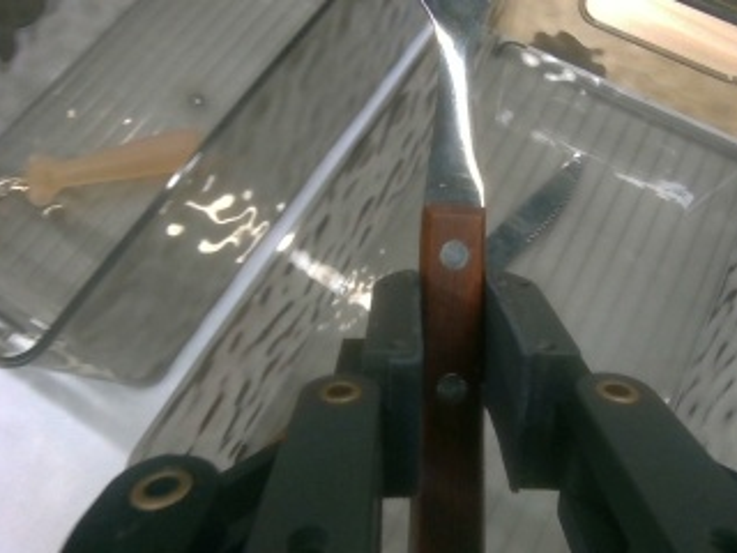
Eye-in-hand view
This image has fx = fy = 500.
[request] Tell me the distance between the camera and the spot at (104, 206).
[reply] It's roughly 24.9 cm from the lens.
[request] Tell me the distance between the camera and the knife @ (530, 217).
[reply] Depth: 23.2 cm.
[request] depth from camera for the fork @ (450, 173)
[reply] Its depth is about 8.9 cm.
